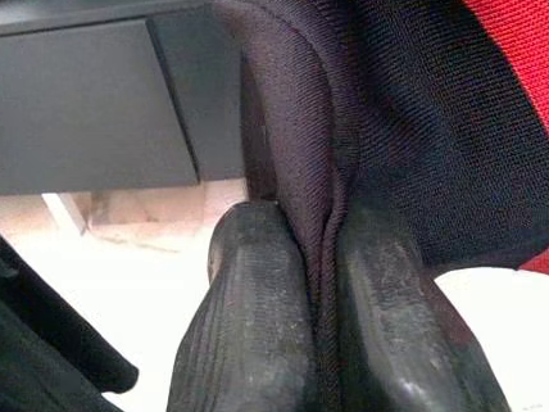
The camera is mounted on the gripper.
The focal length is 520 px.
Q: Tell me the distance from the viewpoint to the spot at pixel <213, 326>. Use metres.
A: Approximately 0.061 m
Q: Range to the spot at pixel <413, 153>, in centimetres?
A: Approximately 9.9 cm
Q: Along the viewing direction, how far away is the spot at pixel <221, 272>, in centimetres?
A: Approximately 7.0 cm
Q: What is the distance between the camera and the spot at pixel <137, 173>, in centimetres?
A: Approximately 90.4 cm
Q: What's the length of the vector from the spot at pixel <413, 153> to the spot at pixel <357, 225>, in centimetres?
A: Approximately 3.1 cm
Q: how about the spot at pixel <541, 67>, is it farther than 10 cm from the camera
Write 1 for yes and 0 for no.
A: 0
